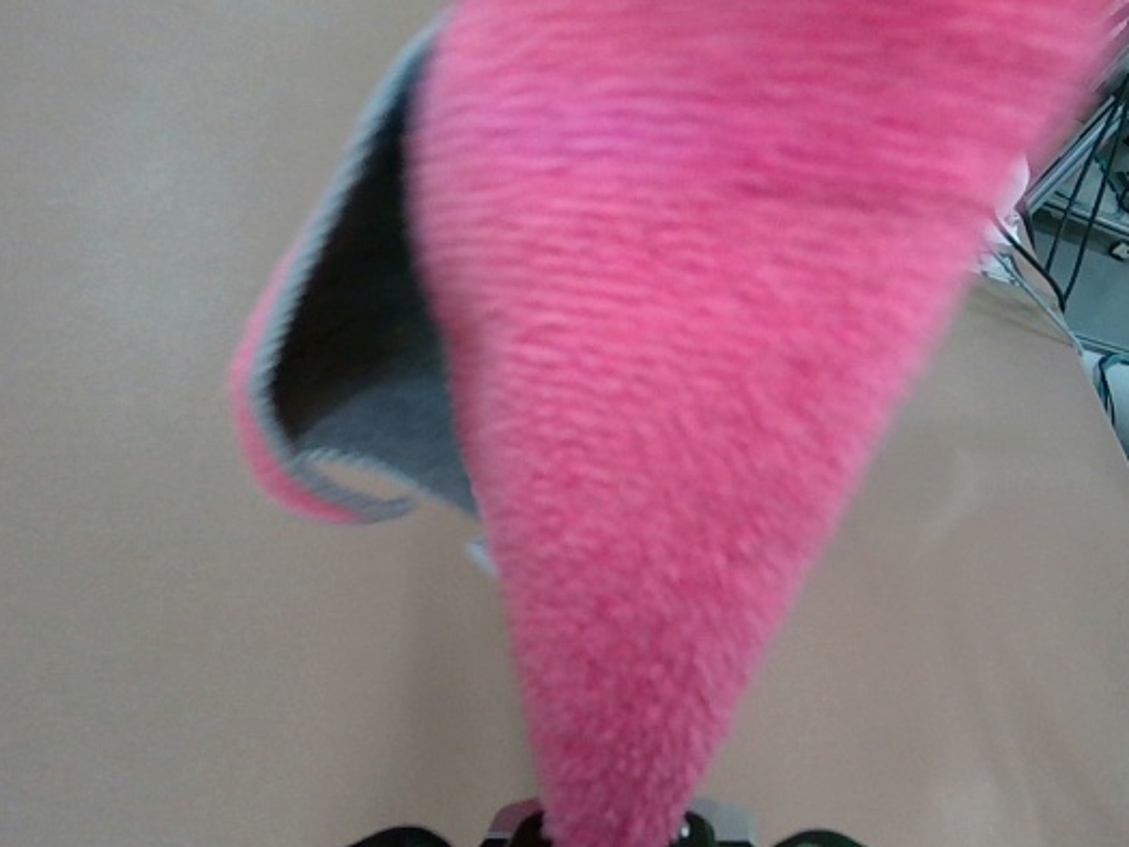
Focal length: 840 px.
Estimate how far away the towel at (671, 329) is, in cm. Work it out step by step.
Actual size ≈ 7.1 cm
Opposite edges: (407, 186), (874, 439)
Size in pixels = √((874 - 407)² + (439 - 186)²) = 531 px
Distance from the camera = focal length × actual size / size in pixels = 840 × 7.1 / 531 = 11.2 cm
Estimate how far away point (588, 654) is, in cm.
11.0
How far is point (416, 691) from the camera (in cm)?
39.6
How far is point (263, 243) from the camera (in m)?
0.49
